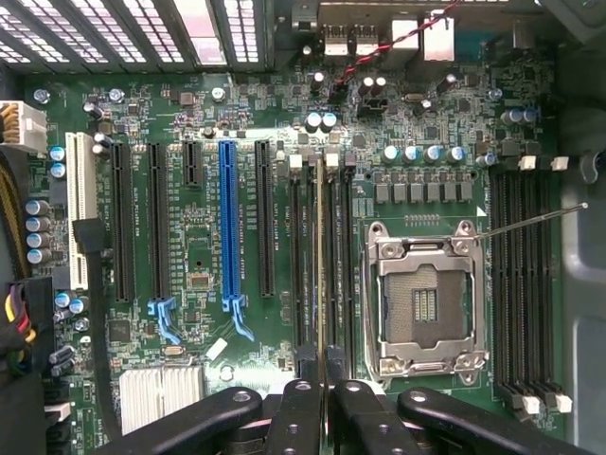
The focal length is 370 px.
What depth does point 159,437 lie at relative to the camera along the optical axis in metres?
0.082

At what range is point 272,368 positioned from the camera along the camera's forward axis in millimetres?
224

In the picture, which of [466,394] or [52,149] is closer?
[52,149]

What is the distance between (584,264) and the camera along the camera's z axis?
22.6 centimetres

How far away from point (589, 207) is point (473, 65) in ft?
0.366

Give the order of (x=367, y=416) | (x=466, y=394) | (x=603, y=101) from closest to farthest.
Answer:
(x=367, y=416) → (x=603, y=101) → (x=466, y=394)

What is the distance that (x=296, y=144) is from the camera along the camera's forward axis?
0.225 m

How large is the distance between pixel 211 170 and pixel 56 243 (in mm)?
100

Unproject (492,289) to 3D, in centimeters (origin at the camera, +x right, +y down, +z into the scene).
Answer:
(12.0, 3.6, 23.3)

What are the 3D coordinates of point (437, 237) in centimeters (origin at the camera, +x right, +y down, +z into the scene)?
(8.3, 0.3, 22.8)

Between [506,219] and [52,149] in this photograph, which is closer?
[52,149]

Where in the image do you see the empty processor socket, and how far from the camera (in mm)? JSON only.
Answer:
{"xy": [424, 299], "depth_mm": 229}

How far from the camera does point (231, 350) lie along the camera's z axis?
0.730 feet

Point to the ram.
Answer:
(320, 265)

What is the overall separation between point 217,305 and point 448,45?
0.643ft

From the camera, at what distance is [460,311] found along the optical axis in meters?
0.230

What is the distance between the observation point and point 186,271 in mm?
221

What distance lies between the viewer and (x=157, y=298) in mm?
211

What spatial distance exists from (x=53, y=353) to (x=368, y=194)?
20.7cm
